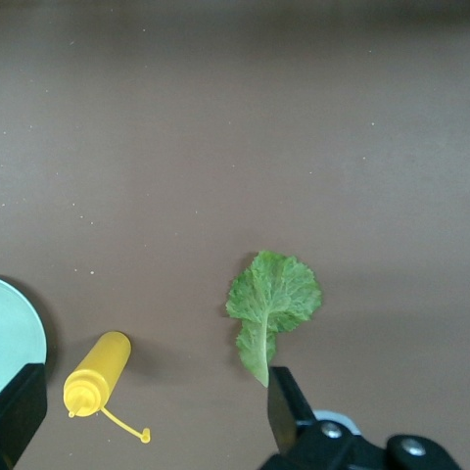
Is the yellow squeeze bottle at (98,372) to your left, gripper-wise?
yes
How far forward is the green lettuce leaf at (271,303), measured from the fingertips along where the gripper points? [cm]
Around 32.5 cm forward.
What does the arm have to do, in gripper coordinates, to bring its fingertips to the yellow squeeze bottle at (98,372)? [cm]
It's 7.9 cm left, 10.9 cm down and 22.1 cm forward.
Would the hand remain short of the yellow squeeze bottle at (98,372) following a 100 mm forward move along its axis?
yes
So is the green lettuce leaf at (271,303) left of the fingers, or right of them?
Looks like right.
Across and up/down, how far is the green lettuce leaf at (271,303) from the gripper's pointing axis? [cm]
Aligning the claw with the green lettuce leaf at (271,303) in gripper coordinates takes 12.6 cm right and 6.5 cm down.
